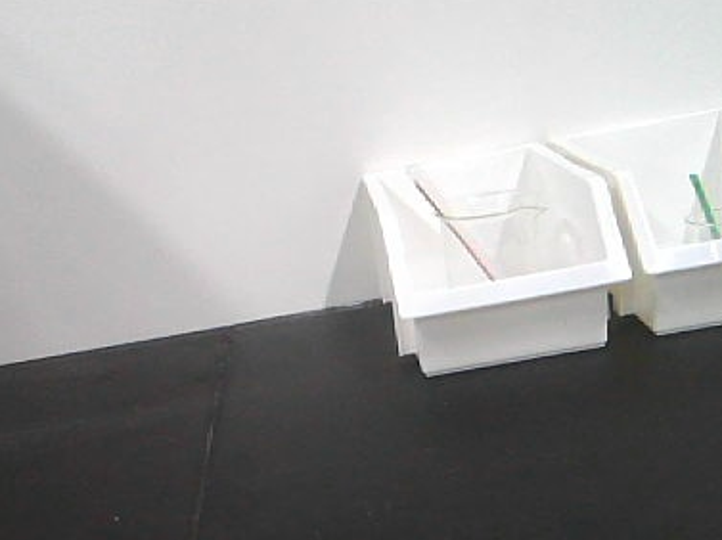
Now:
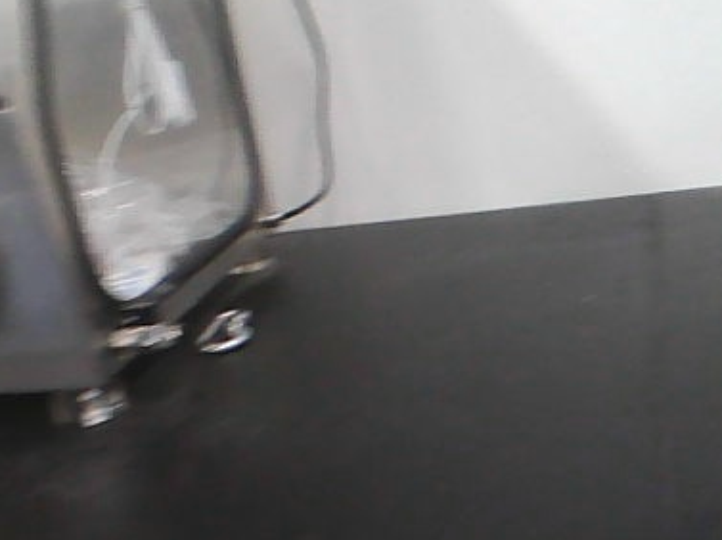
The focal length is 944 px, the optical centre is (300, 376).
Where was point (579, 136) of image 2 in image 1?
[137, 264]
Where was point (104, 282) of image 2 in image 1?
out of view
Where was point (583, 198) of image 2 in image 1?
[154, 335]
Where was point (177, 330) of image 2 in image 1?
out of view
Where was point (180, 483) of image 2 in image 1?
out of view
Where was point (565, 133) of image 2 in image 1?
[121, 261]
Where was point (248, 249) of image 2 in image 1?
out of view
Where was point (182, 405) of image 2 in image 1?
out of view
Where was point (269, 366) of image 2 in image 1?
out of view
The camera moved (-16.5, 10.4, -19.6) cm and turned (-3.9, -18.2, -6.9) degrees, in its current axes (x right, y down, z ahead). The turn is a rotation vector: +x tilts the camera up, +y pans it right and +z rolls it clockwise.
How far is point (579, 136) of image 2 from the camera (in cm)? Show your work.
Match in image 1: (137, 264)
Lens distortion: small
With the camera's turn undone = (137, 264) rotated by (3.9, 18.2, 6.9) degrees = (458, 197)
Disparity in x = 458 - 579 = -121 px
Pixels from centre = 458 - 300 = 158 px
Depth = (focal length · move right - pixels from centre · move ahead) / disparity = (944 · (-16.5) - 158 · (-19.6)) / (-121) = (-15576 - (-3096.8)) / (-121) = -12479.2 / (-121) = 103.1 cm
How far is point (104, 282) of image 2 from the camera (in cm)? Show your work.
Match in image 1: out of view, so can't triangulate
Depth by eye ≈ 69.0 cm
